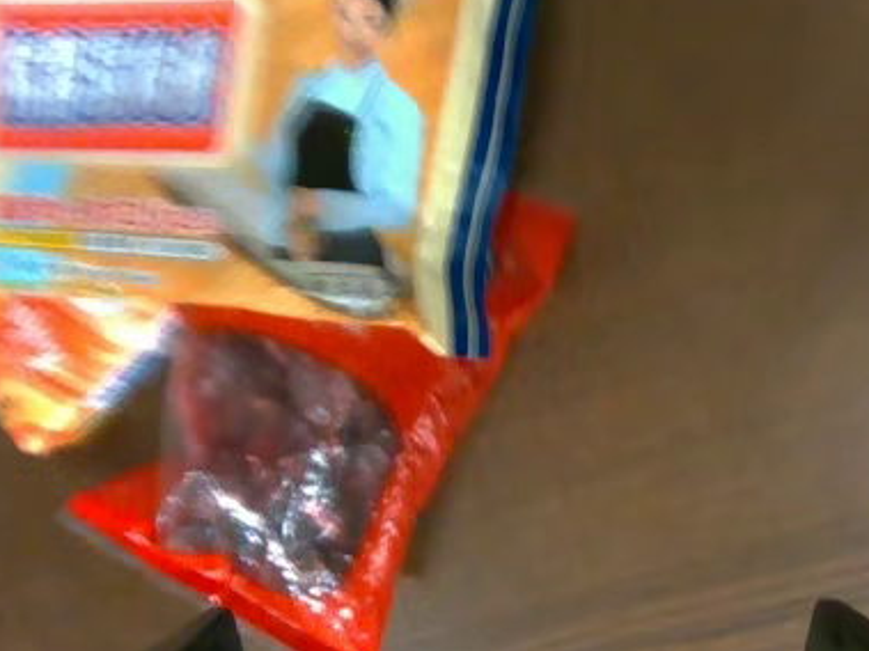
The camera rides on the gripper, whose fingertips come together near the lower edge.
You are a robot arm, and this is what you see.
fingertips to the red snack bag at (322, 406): 6 inches
